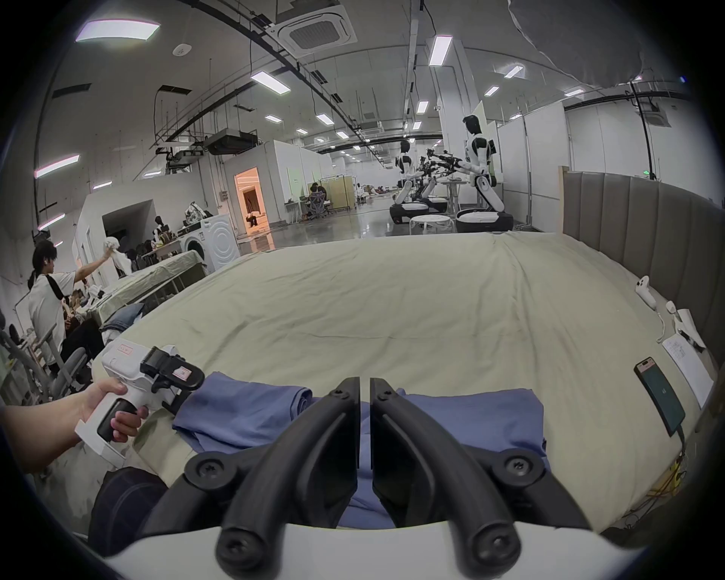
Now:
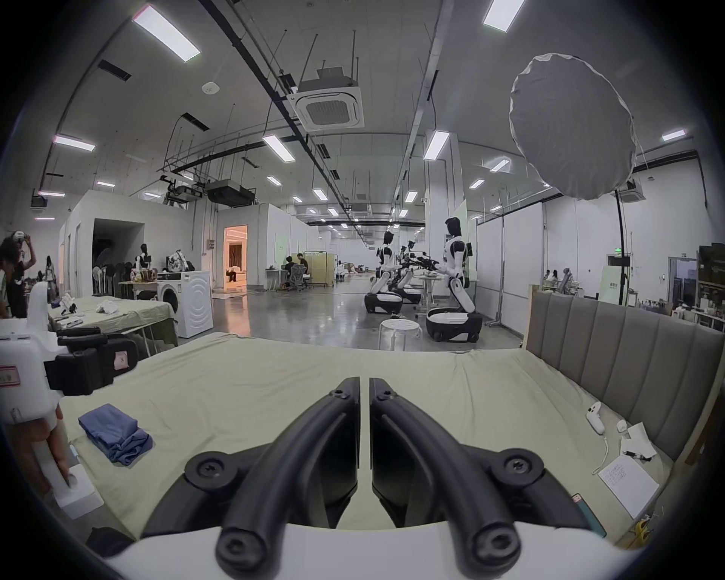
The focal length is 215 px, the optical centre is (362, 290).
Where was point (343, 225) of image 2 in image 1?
[356, 148]
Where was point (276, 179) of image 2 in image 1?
[275, 116]
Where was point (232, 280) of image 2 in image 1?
[254, 224]
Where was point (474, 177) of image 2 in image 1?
[488, 84]
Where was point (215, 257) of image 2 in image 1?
[231, 206]
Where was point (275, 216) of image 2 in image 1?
[282, 151]
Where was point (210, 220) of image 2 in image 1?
[217, 173]
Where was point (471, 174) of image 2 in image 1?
[484, 81]
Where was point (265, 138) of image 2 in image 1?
[254, 77]
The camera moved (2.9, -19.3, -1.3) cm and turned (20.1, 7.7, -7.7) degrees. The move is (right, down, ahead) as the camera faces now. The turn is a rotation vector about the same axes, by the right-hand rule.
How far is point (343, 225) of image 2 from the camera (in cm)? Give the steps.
Match in image 1: (356, 148)
Lens distortion: too large to triangulate
Estimated depth ≈ 827.5 cm
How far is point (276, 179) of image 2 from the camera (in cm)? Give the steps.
Match in image 1: (275, 116)
Lens distortion: too large to triangulate
Estimated depth ≈ 811.3 cm
